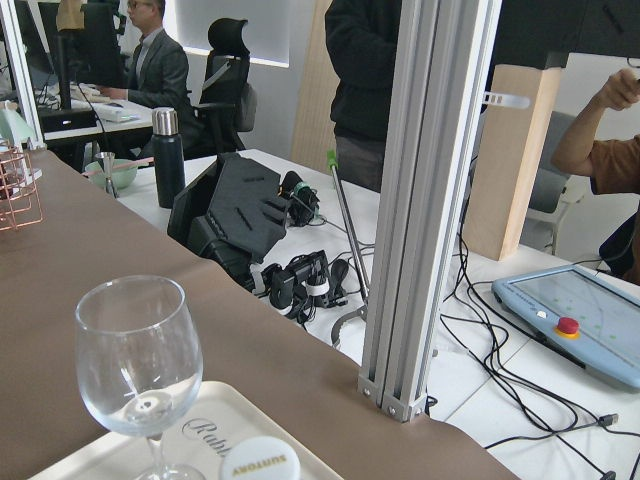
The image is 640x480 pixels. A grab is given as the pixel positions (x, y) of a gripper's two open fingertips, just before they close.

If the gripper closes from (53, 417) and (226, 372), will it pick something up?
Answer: No

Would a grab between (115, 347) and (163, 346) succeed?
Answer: No

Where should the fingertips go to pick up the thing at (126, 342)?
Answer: [[58, 358], [212, 329]]

